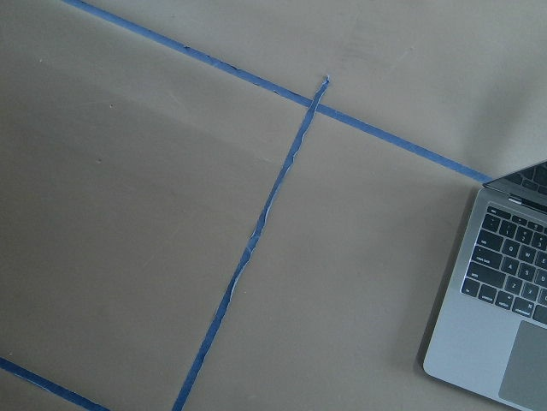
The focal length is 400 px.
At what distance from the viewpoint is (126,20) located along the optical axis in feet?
1.533

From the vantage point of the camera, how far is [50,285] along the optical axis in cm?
42.9

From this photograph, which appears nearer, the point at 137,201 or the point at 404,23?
the point at 137,201

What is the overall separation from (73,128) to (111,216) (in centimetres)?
11.1

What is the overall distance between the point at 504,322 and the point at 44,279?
0.498 meters

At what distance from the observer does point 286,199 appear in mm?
444

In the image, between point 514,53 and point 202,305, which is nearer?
point 202,305

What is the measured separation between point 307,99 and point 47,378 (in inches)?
16.23

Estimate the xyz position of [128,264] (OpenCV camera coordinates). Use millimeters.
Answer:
(-158, 61, 433)

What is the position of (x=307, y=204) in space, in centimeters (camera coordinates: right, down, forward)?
(3.7, -0.4, 44.4)

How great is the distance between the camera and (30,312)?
0.424 metres

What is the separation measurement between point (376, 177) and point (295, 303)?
16.7 cm

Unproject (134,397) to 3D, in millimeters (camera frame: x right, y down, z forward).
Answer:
(-146, 199, 416)

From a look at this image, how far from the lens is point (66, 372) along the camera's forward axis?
41.7 centimetres

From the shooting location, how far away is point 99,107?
45.4 centimetres

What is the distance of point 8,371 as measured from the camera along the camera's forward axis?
41.4 centimetres

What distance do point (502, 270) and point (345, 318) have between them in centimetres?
17.9

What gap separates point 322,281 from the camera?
0.433m

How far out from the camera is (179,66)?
46.1 centimetres

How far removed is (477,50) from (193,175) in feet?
1.191

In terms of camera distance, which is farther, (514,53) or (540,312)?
(514,53)
